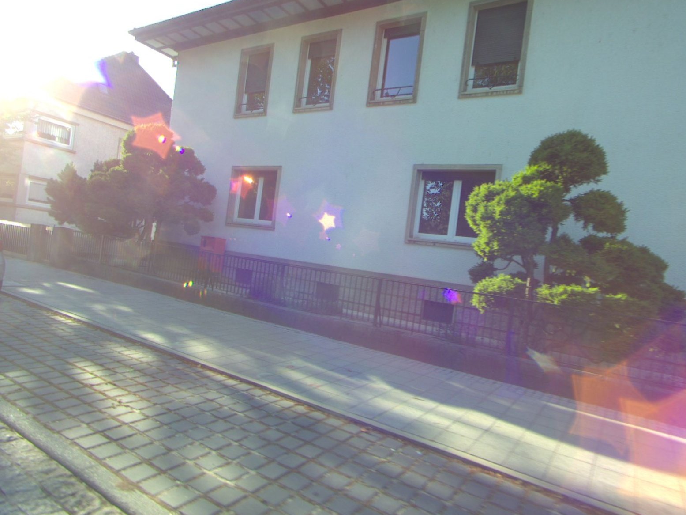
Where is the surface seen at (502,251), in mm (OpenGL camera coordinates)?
(2242, 86, -5975)

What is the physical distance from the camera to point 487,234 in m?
6.07

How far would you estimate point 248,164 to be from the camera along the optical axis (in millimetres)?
13062

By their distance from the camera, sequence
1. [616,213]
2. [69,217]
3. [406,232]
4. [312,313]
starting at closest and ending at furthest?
[616,213] < [312,313] < [406,232] < [69,217]

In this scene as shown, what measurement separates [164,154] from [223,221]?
2.50m

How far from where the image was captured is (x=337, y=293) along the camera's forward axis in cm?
1083

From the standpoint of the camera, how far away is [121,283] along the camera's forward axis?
10969 millimetres

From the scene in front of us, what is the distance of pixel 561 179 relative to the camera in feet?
20.5

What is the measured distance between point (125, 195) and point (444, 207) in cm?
982

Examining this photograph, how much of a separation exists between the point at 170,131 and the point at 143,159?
4.20ft

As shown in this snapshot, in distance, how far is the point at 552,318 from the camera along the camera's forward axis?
5685mm

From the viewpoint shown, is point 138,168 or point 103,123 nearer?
point 138,168

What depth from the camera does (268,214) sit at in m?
15.2

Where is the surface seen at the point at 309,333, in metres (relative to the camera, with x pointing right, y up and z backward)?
(-0.56, -1.26, -7.48)

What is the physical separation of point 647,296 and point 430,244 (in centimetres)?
448

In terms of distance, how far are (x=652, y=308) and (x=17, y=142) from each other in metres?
26.8

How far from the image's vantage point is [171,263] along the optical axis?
1466 centimetres

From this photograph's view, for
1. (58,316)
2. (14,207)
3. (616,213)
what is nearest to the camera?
(616,213)

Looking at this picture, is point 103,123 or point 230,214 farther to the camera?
point 103,123

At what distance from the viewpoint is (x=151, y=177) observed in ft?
37.1

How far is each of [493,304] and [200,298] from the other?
19.9 feet

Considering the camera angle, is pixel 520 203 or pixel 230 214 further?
pixel 230 214

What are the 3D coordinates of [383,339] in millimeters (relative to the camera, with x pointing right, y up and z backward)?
(637, -1226, -6735)
